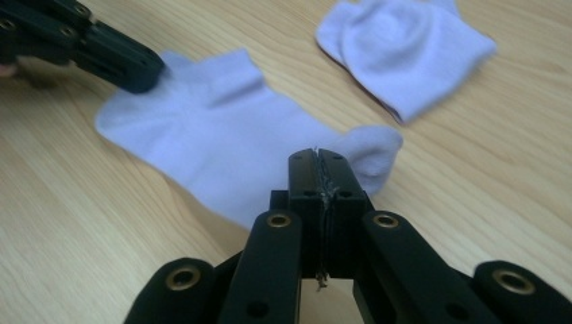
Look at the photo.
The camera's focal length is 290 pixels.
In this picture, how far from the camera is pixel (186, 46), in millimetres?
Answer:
205 mm.
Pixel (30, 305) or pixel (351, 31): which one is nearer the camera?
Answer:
Pixel (30, 305).
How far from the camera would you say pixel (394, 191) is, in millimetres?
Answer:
156 mm.
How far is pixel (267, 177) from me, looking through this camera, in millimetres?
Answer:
155 mm.
